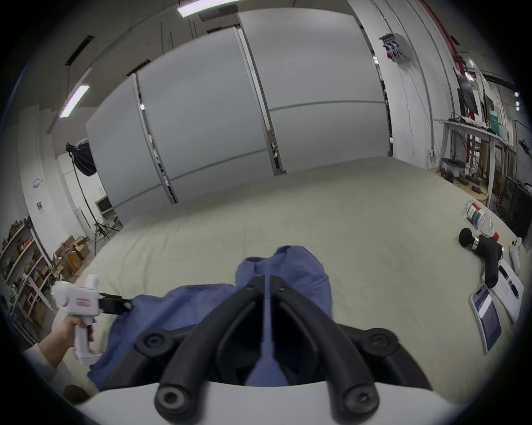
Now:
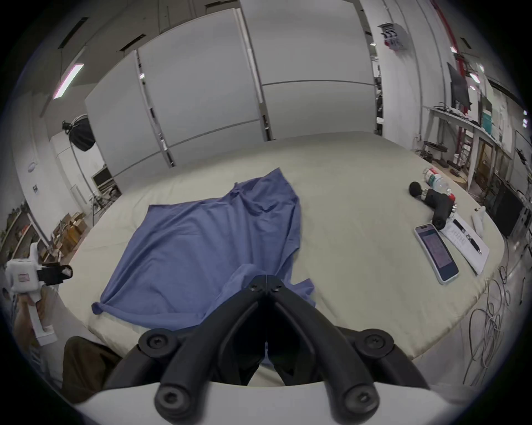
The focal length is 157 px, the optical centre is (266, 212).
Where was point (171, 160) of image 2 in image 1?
[172, 195]
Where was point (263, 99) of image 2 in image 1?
[271, 125]
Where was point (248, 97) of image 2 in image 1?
[254, 125]
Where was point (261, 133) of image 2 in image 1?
[271, 165]
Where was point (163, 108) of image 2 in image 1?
[163, 137]
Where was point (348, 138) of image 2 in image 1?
[370, 167]
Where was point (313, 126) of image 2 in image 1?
[325, 154]
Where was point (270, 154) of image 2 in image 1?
[284, 195]
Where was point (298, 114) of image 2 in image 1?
[308, 142]
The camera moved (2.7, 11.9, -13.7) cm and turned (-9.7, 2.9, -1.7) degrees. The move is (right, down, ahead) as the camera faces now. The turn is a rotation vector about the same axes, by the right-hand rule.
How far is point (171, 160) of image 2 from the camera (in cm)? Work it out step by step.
Match in image 1: (172, 195)
Lens distortion: too large to triangulate
Depth: about 139.3 cm
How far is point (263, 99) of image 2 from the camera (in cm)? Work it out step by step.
Match in image 1: (271, 125)
Lens distortion: too large to triangulate
Depth: about 113.4 cm
